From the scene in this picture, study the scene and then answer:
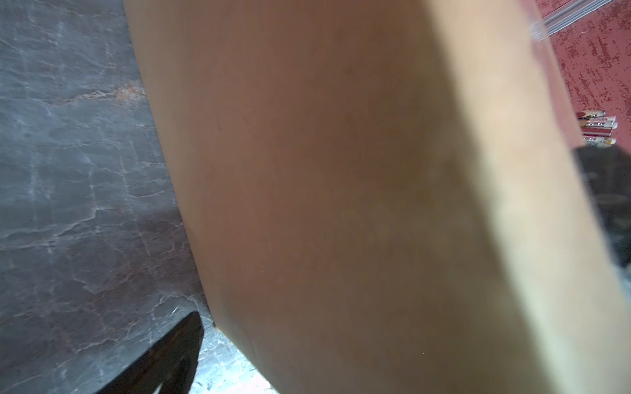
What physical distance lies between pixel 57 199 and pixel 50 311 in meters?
0.052

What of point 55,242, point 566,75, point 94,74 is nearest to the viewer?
point 55,242

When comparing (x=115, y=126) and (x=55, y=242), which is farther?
(x=115, y=126)

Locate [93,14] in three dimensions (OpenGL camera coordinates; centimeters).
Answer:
(-14.0, 10.8, -14.2)

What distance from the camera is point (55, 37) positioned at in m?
0.129

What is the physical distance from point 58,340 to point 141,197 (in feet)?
0.238

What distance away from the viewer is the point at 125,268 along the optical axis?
12.5 cm

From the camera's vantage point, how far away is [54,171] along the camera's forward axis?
0.117 meters

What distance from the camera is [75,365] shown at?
0.108 m

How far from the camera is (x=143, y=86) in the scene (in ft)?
0.489

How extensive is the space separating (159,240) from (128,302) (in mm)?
34

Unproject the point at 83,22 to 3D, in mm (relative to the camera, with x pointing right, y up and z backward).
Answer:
(-143, 101, -138)

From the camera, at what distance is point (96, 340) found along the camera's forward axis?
0.113 m

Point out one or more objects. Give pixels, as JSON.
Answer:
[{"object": "box", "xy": [341, 204]}]

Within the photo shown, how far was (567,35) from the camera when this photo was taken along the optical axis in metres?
0.525

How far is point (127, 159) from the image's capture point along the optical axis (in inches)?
5.35

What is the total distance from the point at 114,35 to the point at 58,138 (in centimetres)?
7.4

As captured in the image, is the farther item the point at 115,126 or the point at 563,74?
the point at 563,74
